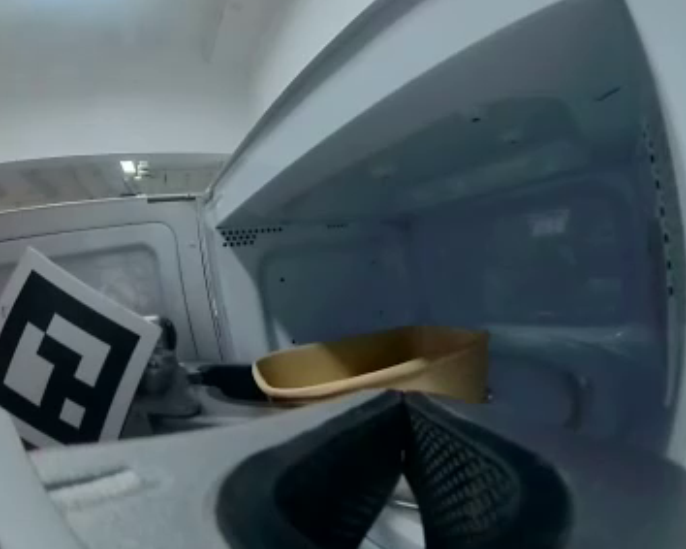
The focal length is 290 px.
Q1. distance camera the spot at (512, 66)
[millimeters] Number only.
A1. 62

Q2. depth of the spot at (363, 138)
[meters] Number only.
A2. 0.110

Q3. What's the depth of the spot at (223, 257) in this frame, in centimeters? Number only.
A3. 25.9

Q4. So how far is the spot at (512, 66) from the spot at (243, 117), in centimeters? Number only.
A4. 332.4

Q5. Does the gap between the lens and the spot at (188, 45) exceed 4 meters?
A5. no

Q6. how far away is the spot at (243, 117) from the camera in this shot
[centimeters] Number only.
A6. 279.4

